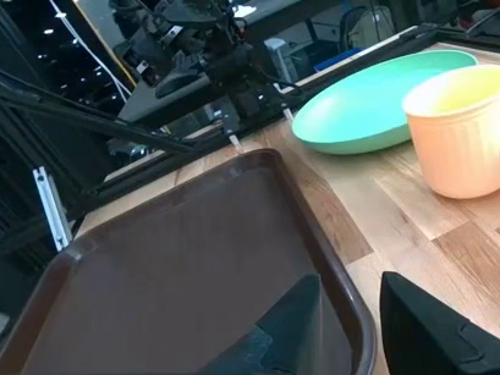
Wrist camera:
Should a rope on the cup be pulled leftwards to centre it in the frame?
yes
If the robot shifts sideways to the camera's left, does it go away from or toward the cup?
away from
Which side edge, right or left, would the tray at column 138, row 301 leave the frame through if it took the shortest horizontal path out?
left
